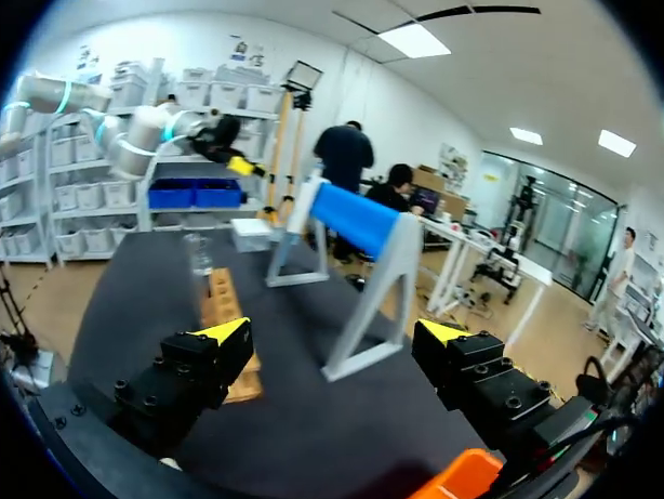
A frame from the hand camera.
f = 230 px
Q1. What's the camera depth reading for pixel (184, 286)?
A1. 17.9 inches

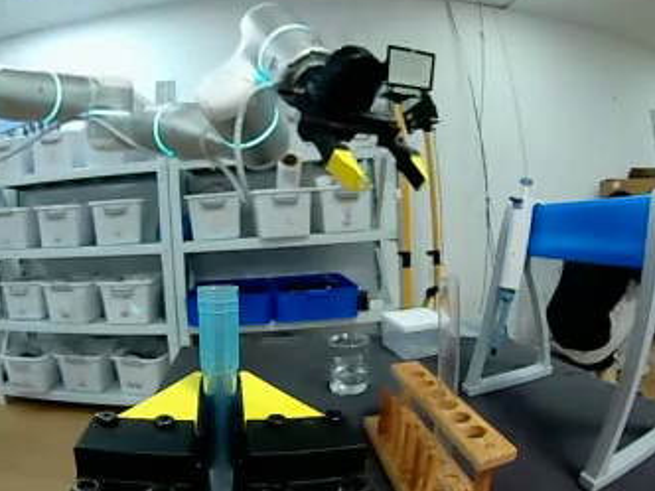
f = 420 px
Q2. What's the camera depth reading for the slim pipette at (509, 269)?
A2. 20.1 inches

